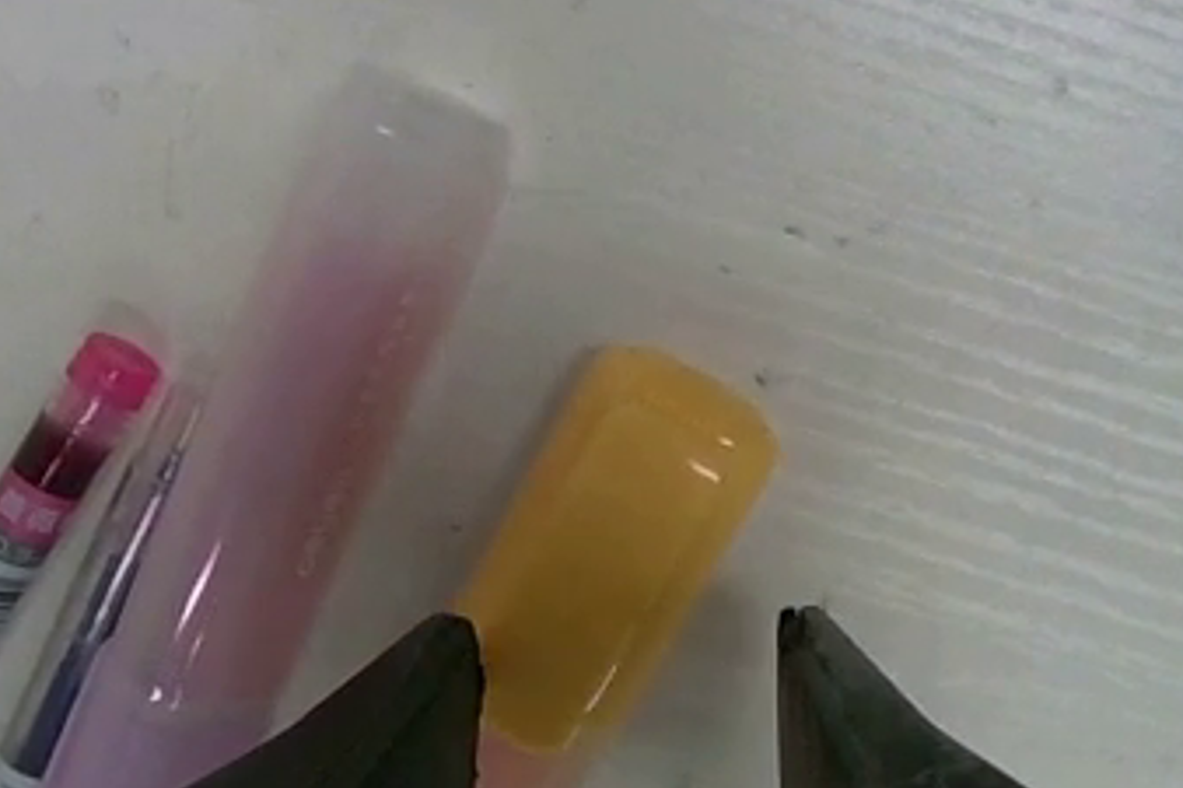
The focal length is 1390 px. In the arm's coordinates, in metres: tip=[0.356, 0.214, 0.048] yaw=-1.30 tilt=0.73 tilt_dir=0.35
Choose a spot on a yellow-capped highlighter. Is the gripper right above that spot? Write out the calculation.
Yellow-capped highlighter: pixel (656, 460)
Where the gripper would land: (632, 626)
Error right in the image ≈ 0.003 m
Error up in the image ≈ 0.019 m
Image right, in the arm's axes = (cos(yaw), sin(yaw)) = (cos(-1.30), sin(-1.30)) = (0.267, -0.964)
Image up, in the arm's axes = (-sin(yaw), cos(yaw)) = (0.964, 0.267)
Move = error right · image right + error up · image up = 0.003 · (0.267, -0.964) + 0.019 · (0.964, 0.267) = (0.019, 0.002) m
New position = tip + move = (0.356, 0.214) + (0.019, 0.002) = (0.375, 0.216) m
Distance to move = √(0.019² + 0.002²) = 0.019 m
Lined up (within 0.02 m)? 0.019 < 0.02, so yes
